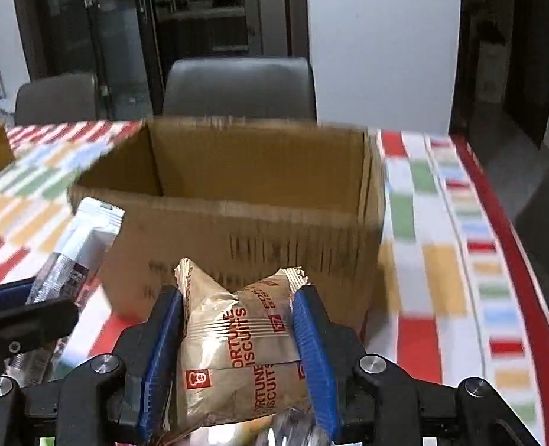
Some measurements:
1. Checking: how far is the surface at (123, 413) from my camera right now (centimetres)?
It's 6.4 centimetres away.
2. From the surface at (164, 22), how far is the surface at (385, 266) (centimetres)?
Looks like 357.2 centimetres.
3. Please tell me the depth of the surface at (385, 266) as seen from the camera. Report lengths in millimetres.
Looks like 388 millimetres.
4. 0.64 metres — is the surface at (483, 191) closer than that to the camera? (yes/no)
yes
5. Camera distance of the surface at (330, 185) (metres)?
Its depth is about 0.357 metres.
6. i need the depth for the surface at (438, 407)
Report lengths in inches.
Maybe 2.7 inches.
